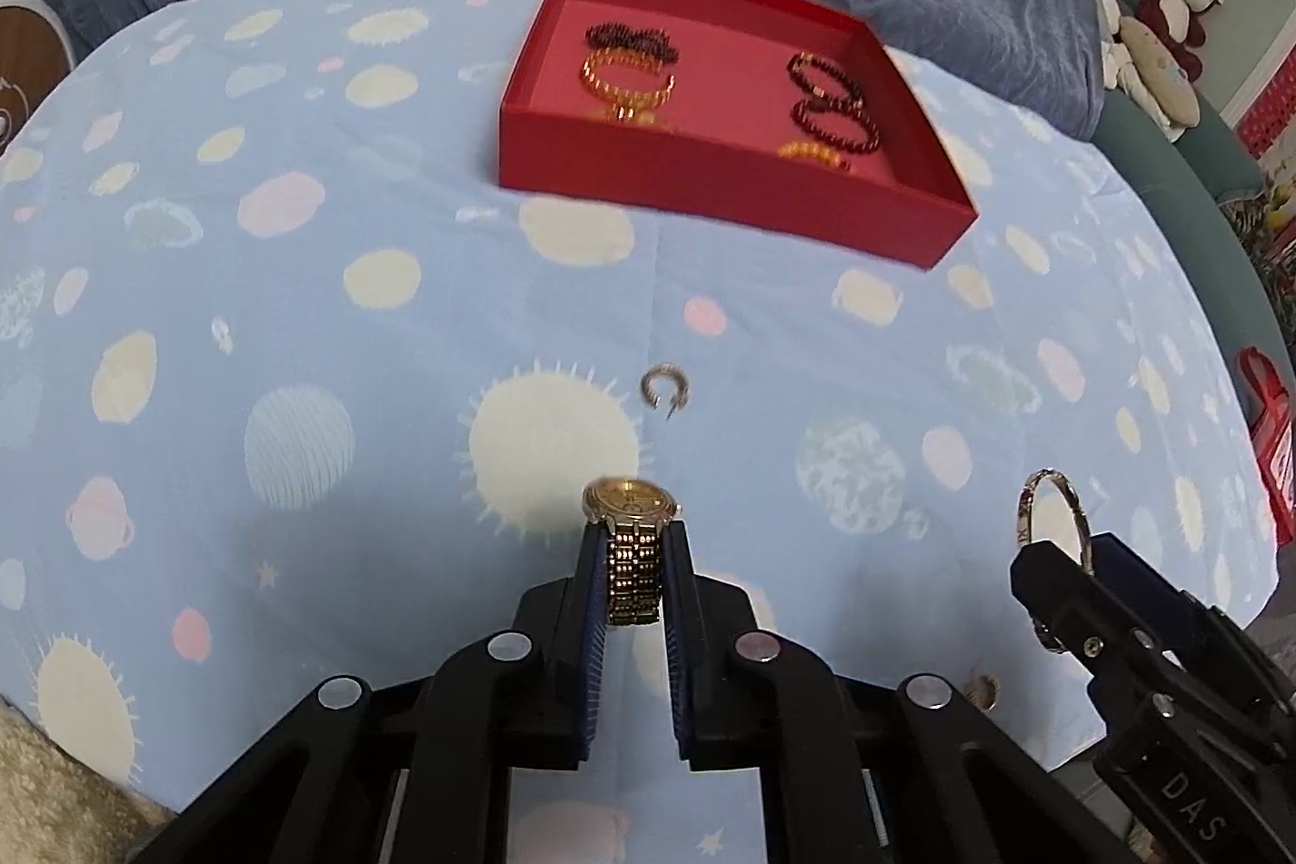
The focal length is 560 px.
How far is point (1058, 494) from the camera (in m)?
0.23
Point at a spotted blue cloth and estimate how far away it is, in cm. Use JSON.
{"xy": [291, 392], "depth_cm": 18.5}
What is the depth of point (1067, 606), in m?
0.10
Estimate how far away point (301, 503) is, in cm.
16.8
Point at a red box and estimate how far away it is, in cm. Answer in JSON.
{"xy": [710, 158], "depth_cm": 22.7}
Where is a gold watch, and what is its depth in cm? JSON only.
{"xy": [633, 511], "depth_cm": 12.6}
